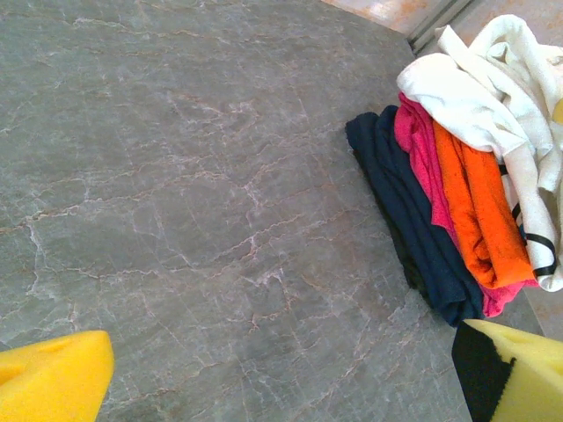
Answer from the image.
### Say the depth of pixel (364,301).
As far as I can tell, pixel (364,301) is 29.2 cm from the camera.

### How far apart are pixel (100,34) and pixel (364,301) in real space, point to point?
Measured point to point, pixel (100,34) and pixel (364,301) are 30.3 cm apart.

### At what distance from the camera does pixel (492,295) appear?
The distance between the lens and pixel (492,295) is 28.3 cm.

